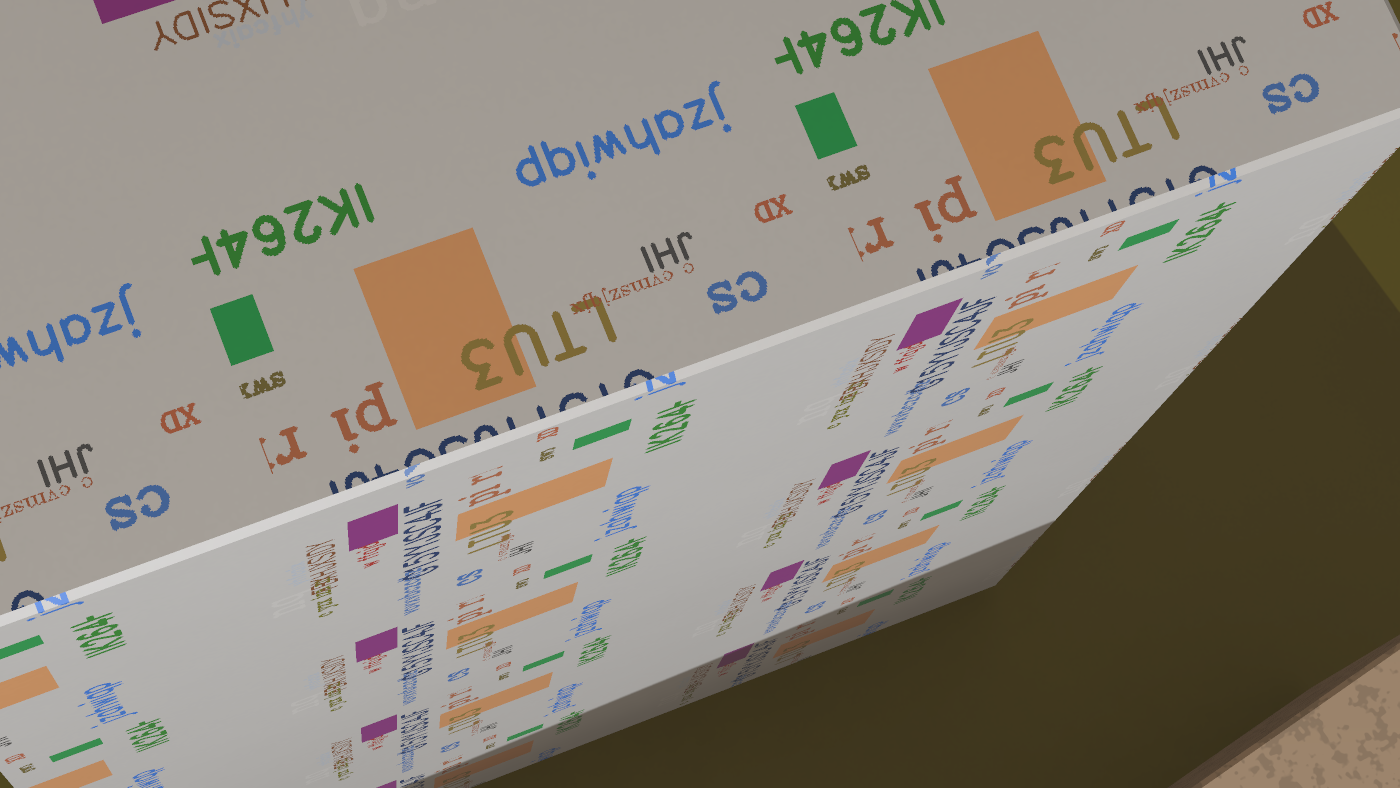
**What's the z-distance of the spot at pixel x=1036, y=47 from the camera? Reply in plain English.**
28.8 cm.

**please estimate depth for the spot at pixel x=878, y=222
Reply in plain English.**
28.2 cm or so.

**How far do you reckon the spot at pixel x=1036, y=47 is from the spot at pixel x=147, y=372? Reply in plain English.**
Looks like 9.0 cm.

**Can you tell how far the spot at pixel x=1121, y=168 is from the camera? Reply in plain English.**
Somewhere near 28.6 cm.

